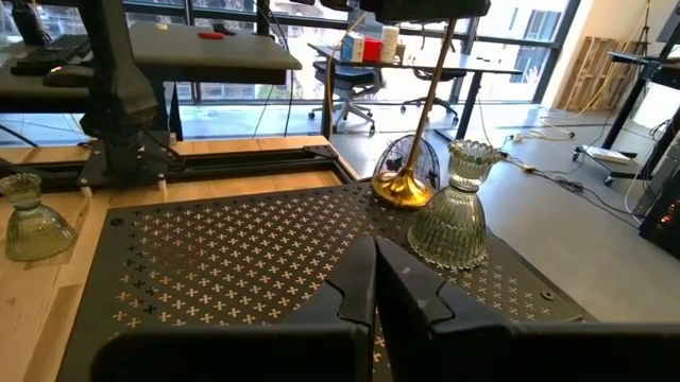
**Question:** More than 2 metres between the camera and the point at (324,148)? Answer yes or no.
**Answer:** no

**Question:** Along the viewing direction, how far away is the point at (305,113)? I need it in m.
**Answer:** about 3.564 metres

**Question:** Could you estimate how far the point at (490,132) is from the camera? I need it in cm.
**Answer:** about 371.4 centimetres

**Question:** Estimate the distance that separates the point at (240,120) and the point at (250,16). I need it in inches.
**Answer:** about 39.8 inches

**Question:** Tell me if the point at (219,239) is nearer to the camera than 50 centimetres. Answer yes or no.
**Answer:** yes

